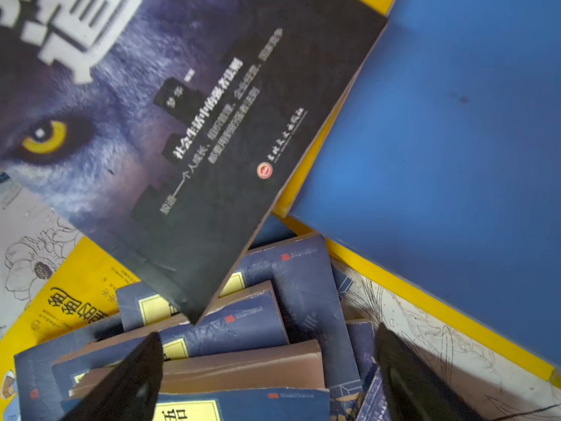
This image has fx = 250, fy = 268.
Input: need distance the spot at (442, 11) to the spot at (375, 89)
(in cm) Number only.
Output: 6.0
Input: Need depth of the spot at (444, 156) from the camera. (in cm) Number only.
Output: 13.5
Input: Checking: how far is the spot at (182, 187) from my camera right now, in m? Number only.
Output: 0.107
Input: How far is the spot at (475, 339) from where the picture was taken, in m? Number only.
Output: 0.255
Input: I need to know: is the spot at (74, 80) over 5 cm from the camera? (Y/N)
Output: Y.
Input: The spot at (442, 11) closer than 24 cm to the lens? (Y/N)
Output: Y.
